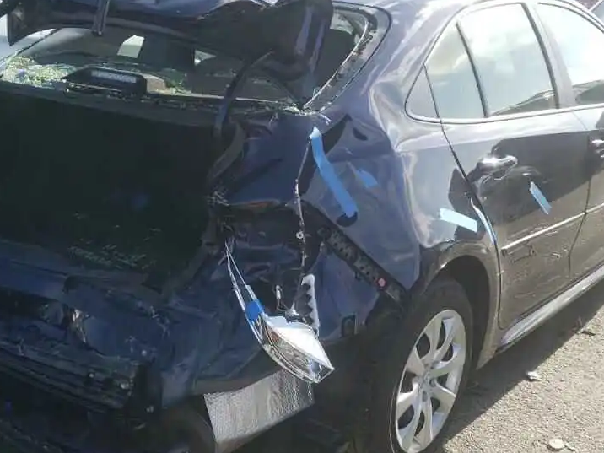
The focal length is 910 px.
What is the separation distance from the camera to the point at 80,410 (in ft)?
8.95

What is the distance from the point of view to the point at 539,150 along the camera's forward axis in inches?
151

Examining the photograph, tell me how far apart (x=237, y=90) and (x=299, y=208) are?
408mm

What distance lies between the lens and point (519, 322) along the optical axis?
4005mm

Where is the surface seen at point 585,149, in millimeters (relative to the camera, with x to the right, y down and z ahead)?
(1262, -341, 4247)

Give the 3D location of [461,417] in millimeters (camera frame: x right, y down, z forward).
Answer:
(678, 822, 3959)

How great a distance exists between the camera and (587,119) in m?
4.34

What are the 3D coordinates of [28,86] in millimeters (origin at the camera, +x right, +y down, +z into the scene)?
(-1003, -515, 3295)

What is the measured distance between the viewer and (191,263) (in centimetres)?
261

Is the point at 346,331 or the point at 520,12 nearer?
the point at 346,331

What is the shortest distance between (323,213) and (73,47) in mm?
1679

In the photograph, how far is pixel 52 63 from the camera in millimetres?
3672

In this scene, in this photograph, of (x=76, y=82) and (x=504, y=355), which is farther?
(x=504, y=355)

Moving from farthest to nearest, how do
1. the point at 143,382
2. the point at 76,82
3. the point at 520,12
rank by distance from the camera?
the point at 520,12 > the point at 76,82 > the point at 143,382

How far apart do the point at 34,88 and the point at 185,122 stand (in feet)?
2.35

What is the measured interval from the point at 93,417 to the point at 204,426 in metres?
0.40

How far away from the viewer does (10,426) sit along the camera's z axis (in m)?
2.70

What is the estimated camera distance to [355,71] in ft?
10.00

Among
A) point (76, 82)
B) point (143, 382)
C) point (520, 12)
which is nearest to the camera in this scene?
point (143, 382)

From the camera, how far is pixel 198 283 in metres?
2.57

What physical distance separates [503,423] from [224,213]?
6.39 ft

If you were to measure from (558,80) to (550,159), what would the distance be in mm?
483
